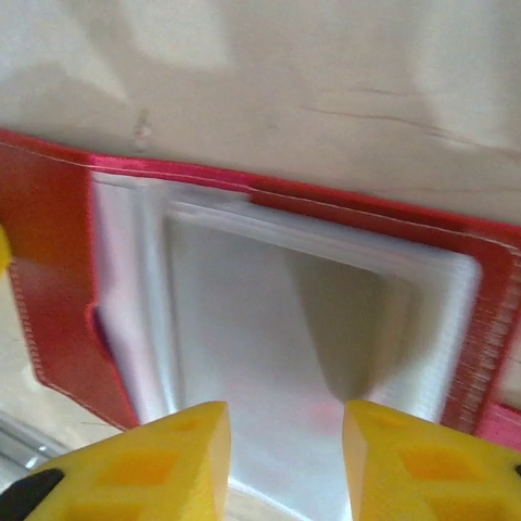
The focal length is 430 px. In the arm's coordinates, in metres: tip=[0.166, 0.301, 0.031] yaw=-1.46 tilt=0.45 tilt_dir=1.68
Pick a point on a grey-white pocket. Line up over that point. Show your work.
Grey-white pocket: at (294, 315)
Where the gripper would land: (303, 392)
Gap right in the picture ≈ -0.003 m
Gap up in the picture ≈ 0.021 m
Picture right, in the arm's axes = (cos(yaw), sin(yaw)) = (cos(-1.46), sin(-1.46)) = (0.111, -0.994)
Picture up, in the arm's axes = (-sin(yaw), cos(yaw)) = (0.994, 0.111)
Move = gap right × picture right + gap up × picture up = -0.003 × (0.111, -0.994) + 0.021 × (0.994, 0.111) = (0.021, 0.005) m
Goal = tip + move = (0.166, 0.301) + (0.021, 0.005) = (0.187, 0.306) m
Distance to move = √(0.021² + 0.005²) = 0.022 m
Lined up before the move (within 0.02 m)? 0.022 ≥ 0.02, so no
